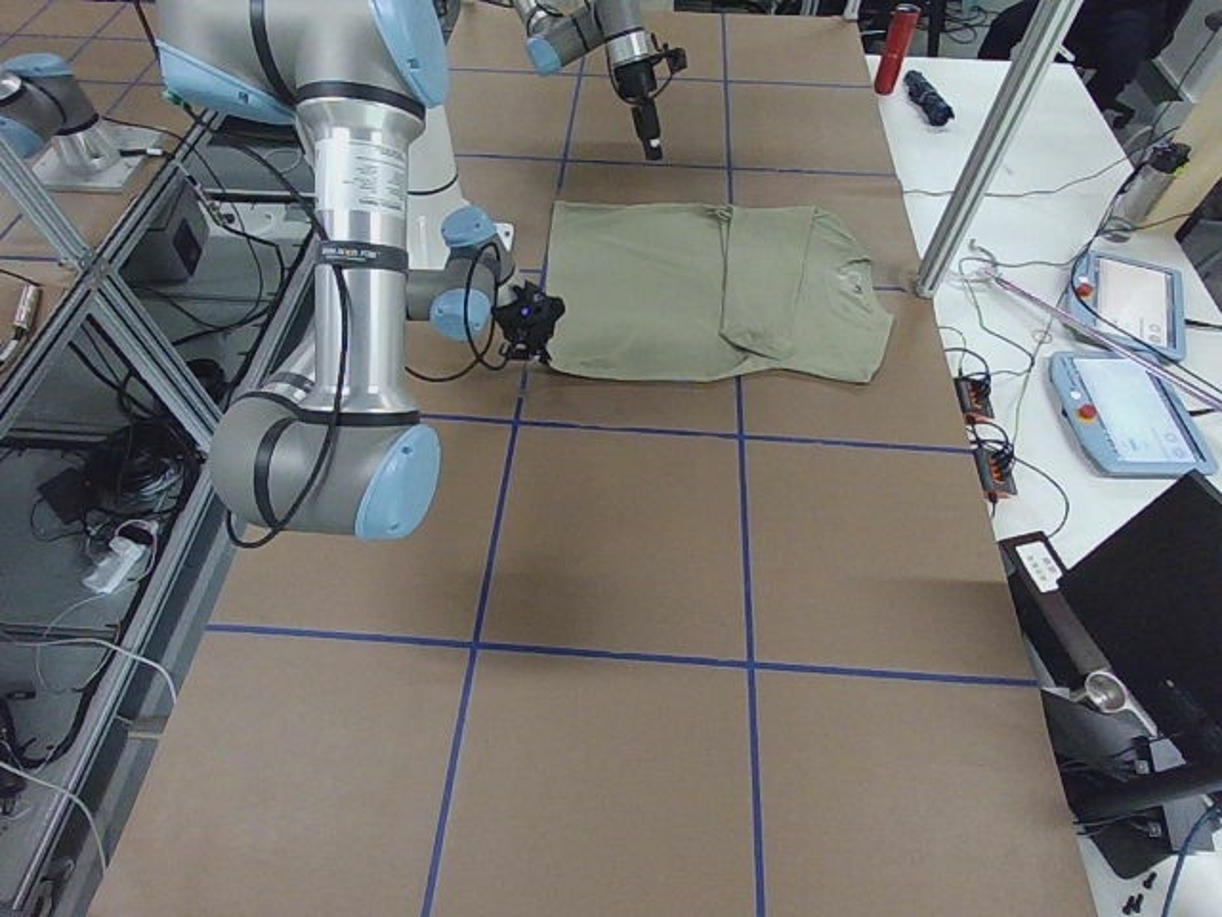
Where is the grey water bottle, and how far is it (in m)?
(1150, 180), 1.659 m
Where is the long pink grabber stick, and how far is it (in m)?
(1085, 329), 1.501 m
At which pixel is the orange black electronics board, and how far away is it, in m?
(974, 394), 1.378 m
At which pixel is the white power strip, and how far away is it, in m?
(126, 553), 1.852 m
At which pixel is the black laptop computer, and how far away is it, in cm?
(1148, 598), 87.5 cm
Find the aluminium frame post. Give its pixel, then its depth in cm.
(1047, 31), 102.1 cm
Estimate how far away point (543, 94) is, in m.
1.887
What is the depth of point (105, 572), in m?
1.850
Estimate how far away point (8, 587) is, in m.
1.858
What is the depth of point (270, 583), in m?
1.075
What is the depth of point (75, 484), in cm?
202.0
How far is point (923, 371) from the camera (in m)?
1.325
